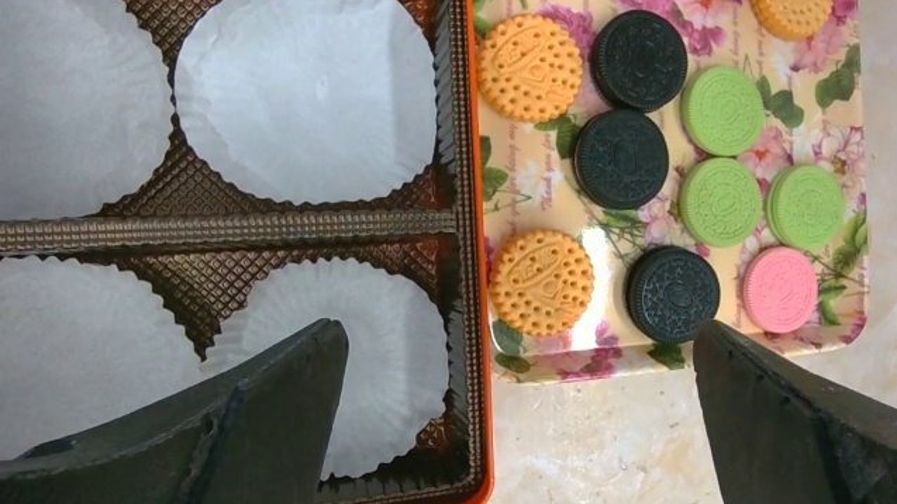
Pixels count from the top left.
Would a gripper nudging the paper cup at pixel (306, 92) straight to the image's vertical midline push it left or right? Right
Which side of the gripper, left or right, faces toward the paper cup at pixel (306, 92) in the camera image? Left
